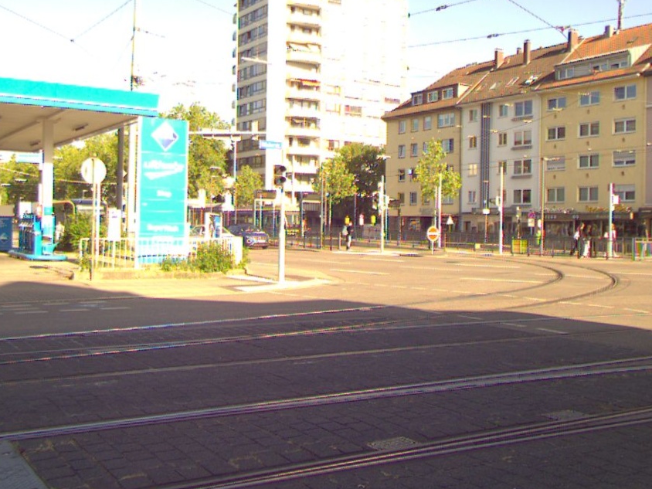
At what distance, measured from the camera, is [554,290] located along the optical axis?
15.9 metres

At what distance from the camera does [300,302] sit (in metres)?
12.8

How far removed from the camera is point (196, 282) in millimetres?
17123

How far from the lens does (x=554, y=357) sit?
8098mm

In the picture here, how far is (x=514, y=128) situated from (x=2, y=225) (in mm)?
56829

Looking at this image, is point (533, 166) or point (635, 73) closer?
point (635, 73)

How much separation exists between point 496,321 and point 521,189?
232 ft

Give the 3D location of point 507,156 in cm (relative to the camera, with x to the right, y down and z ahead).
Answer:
(1792, -845, 7719)

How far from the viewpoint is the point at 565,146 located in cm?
7157

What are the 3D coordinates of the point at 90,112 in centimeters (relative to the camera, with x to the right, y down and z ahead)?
(-796, -427, 2501)

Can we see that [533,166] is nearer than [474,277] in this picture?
No

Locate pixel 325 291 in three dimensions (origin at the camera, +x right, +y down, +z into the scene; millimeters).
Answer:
(-32, 896, 15128)

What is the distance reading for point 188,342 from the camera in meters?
8.41

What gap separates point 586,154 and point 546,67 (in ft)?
29.5

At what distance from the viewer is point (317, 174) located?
7534cm

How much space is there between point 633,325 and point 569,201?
63.4 m

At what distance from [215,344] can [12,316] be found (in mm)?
4092

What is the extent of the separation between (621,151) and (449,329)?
2467 inches

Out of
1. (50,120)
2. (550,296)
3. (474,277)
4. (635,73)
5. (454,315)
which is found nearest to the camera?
(454,315)

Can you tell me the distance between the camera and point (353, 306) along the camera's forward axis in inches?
474

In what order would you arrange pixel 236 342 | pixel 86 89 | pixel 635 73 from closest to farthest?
1. pixel 236 342
2. pixel 86 89
3. pixel 635 73

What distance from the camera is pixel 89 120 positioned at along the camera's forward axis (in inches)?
1062

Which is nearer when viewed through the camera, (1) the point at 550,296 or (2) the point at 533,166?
(1) the point at 550,296
